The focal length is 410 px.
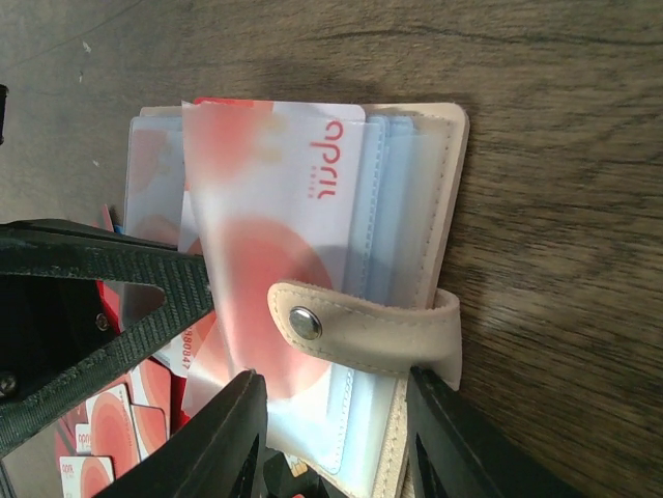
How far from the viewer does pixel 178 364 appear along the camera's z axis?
5.39 inches

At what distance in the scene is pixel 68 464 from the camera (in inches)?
9.69

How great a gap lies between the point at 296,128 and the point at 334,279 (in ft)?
0.131

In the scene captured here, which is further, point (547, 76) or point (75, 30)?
point (75, 30)

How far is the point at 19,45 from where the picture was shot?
1.174 ft

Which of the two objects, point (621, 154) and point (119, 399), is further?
point (119, 399)

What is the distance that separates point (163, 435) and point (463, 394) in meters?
0.145

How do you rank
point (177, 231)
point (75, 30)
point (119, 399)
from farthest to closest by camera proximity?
1. point (75, 30)
2. point (119, 399)
3. point (177, 231)

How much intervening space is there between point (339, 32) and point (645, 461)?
0.117m

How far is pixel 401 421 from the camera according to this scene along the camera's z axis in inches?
3.81

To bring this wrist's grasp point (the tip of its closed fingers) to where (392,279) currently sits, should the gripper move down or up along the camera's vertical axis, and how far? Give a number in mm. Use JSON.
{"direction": "up", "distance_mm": 27}

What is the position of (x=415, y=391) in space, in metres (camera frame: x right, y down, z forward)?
(0.019, 0.031, 0.087)

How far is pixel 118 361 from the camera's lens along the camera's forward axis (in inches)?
4.45

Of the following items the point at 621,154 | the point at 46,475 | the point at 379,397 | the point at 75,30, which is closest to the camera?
the point at 621,154

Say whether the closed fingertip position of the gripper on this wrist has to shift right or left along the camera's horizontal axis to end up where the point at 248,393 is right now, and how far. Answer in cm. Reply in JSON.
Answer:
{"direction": "left", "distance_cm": 1.8}

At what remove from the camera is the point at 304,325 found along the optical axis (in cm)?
9.9

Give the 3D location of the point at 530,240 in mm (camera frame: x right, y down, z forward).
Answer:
(40, -2, 80)

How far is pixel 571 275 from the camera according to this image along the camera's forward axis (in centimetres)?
7.6

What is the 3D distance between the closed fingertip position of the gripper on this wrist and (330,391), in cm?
1.0

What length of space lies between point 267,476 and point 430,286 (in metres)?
0.096

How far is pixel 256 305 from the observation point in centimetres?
10.9

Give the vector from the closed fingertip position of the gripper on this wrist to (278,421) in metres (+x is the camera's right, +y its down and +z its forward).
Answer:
(-0.016, 0.014, 0.019)

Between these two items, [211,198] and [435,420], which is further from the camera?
[211,198]

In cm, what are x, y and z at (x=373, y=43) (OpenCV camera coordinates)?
(1.1, -5.3, 10.3)

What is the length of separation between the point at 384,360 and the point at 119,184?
18.8 centimetres

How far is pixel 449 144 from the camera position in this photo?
8.7cm
